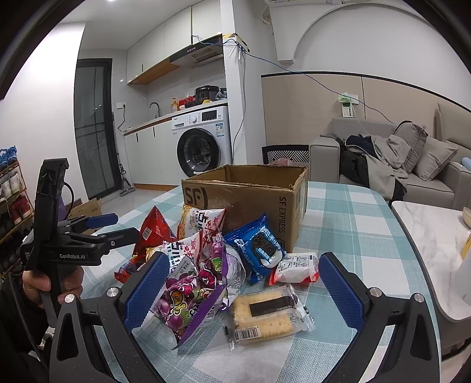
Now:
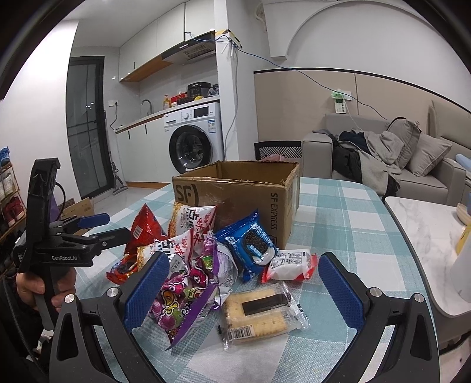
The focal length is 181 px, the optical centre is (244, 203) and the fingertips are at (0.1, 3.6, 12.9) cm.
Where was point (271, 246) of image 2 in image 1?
[279, 249]
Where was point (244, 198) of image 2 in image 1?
[252, 201]
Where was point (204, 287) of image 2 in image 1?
[213, 288]
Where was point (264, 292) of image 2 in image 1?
[271, 294]
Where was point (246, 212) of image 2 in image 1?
[255, 215]
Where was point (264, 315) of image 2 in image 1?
[271, 316]
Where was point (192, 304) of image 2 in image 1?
[200, 304]
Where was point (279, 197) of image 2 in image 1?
[288, 201]
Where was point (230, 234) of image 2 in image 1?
[239, 237]
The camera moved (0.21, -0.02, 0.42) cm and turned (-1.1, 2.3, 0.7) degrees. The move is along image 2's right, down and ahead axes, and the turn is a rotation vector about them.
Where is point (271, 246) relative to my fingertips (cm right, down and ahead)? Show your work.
In image 1: (279, 249)
Lens distortion: small
Corrected for the turn = (279, 249) rotated by (1.1, -2.3, -0.7) degrees = (272, 245)
Disparity in x = 272 - 271 = 1 px, too small to triangulate
Depth ≈ 21.7 cm
Right of the camera = (x - centre x) * depth / focal length = (271 - 244) * 21.7 / 181 = 3.2 cm
Down from the camera = (y - centre y) * depth / focal length = (246 - 203) * 21.7 / 181 = 5.2 cm
Offset = (right, down, depth) - fingertips = (3.2, 5.2, 21.7) - (0.1, 3.6, 12.9) = (3.1, 1.6, 8.8) cm
Between the fingers? no
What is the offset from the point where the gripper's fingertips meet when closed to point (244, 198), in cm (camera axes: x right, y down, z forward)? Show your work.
In image 1: (252, 201)
Lens distortion: small
Corrected for the turn = (252, 201) rotated by (1.1, -2.3, -0.7) degrees = (245, 197)
Disparity in x = 245 - 244 = 1 px, too small to triangulate
Depth ≈ 24.3 cm
Right of the camera = (x - centre x) * depth / focal length = (244 - 244) * 24.3 / 181 = 0.0 cm
Down from the camera = (y - centre y) * depth / focal length = (198 - 203) * 24.3 / 181 = -0.7 cm
Offset = (right, down, depth) - fingertips = (0.0, -0.7, 24.3) - (0.1, 3.6, 12.9) = (-0.1, -4.3, 11.4) cm
Between the fingers? no
